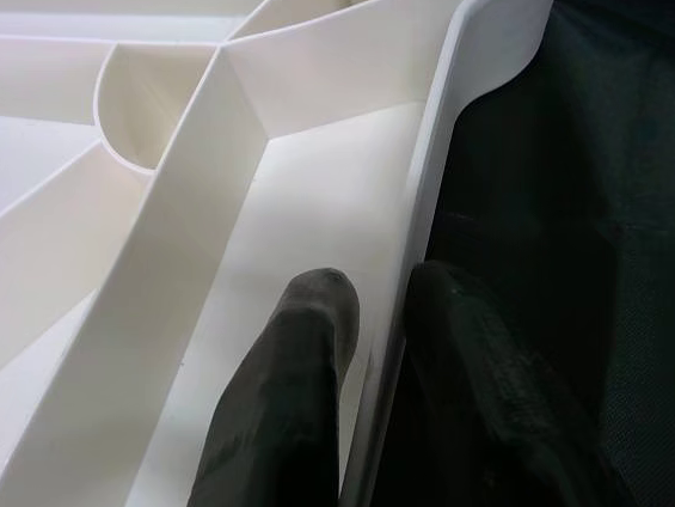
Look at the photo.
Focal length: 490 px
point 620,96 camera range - 12.9 cm
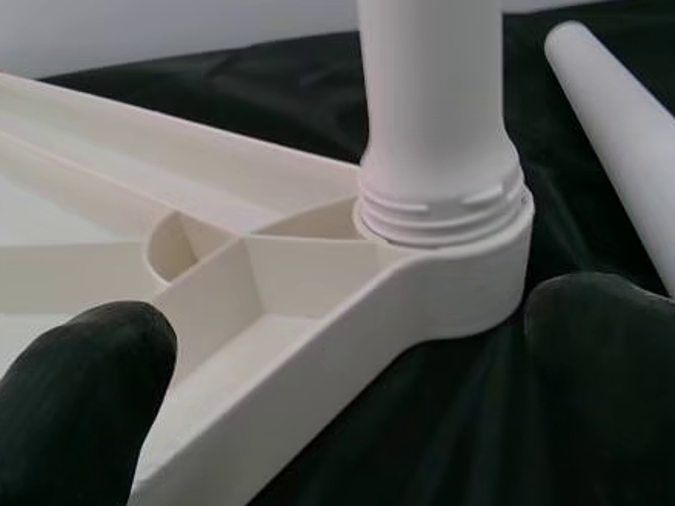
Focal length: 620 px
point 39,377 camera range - 6.8 cm
